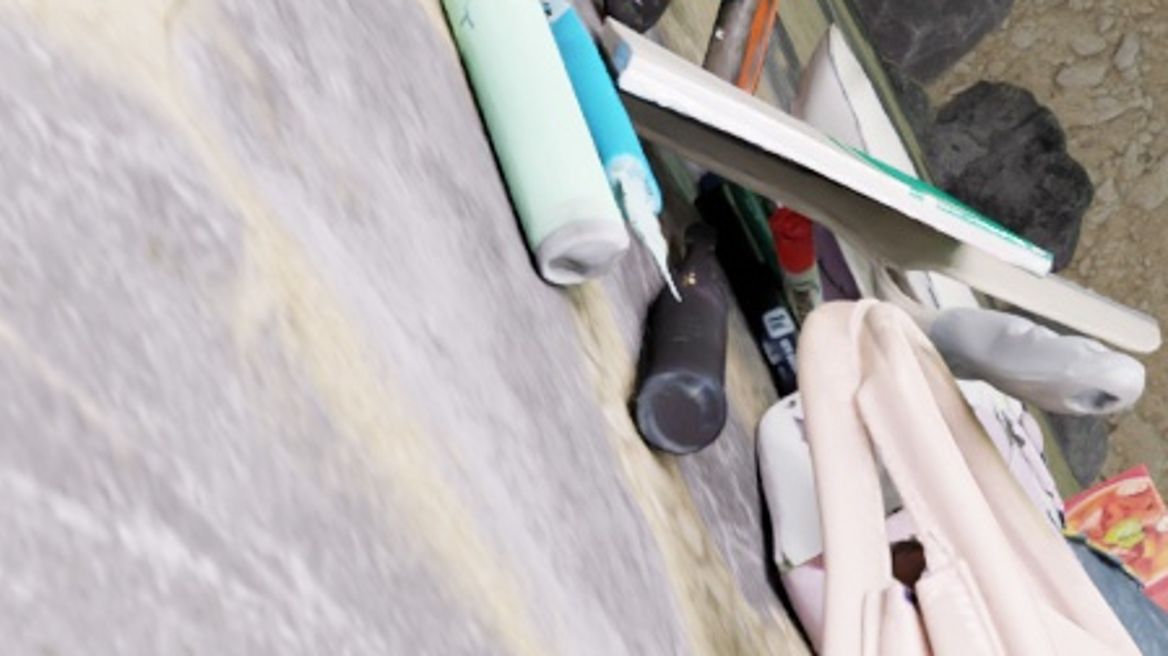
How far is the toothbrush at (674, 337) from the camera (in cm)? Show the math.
Opposite edges: (696, 218), (690, 457)
Actual size across the line of sight ≈ 7.6 cm
Size in pixels = √((696 − 690)² + (457 − 218)²) = 239 px
Focal length ≈ 2390 px
Depth = focal length × actual size / size in pixels = 2390 × 7.6 / 239 = 76.0 cm
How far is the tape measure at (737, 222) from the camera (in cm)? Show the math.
Opposite edges: (720, 177), (768, 283)
Actual size across the line of sight ≈ 5.0 cm
Size in pixels = √((768 − 720)² + (283 − 177)²) = 116 px
Depth = focal length × actual size / size in pixels = 2390 × 5.0 / 116 = 103.0 cm
